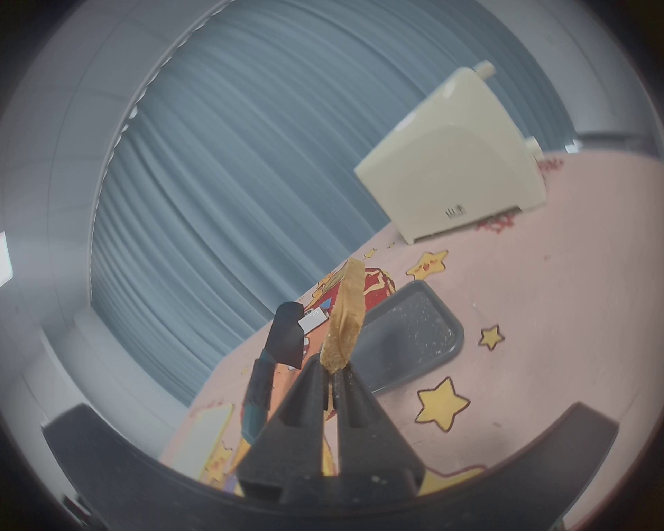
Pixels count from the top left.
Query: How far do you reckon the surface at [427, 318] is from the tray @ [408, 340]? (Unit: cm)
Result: 2.7
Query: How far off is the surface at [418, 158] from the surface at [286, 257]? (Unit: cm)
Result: 94.5
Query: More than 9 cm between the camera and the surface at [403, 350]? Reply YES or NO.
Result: YES
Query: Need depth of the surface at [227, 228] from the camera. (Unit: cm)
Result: 100.5
